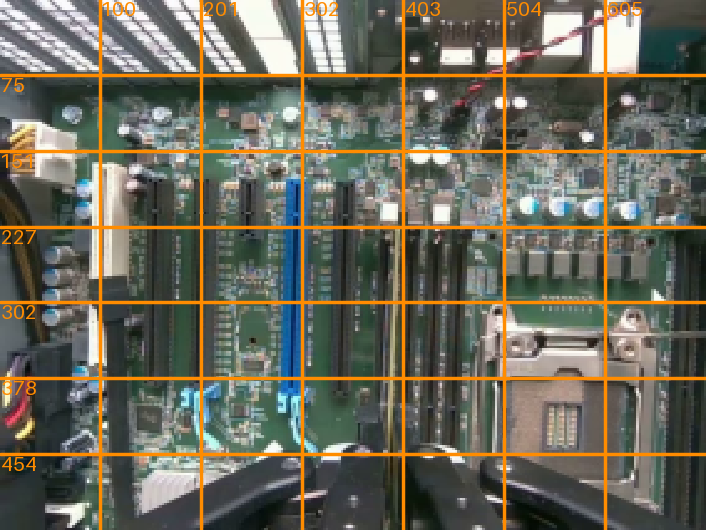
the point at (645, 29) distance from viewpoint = 6.5 inches.
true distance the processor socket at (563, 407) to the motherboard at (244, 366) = 5.5 inches.
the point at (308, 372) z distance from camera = 7.5 inches.
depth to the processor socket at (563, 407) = 7.2 inches.
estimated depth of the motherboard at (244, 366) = 7.6 inches.
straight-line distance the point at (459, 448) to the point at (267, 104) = 6.7 inches.
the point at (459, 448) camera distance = 7.3 inches.
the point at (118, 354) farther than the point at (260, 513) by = 3.5 inches.
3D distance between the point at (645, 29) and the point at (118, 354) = 9.7 inches.
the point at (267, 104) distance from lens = 7.5 inches.
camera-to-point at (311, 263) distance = 7.5 inches.
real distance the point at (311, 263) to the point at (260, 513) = 4.5 inches.
